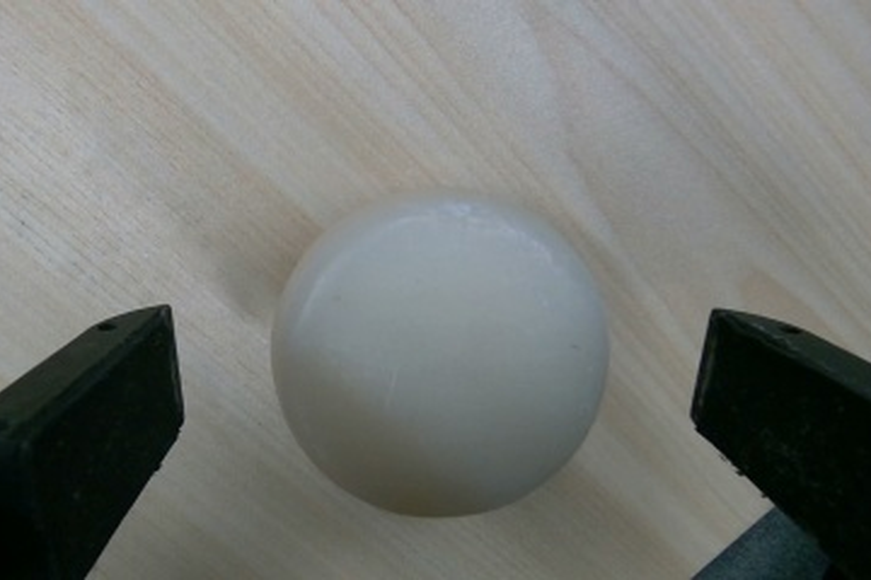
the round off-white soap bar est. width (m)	0.063
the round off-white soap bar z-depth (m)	0.094
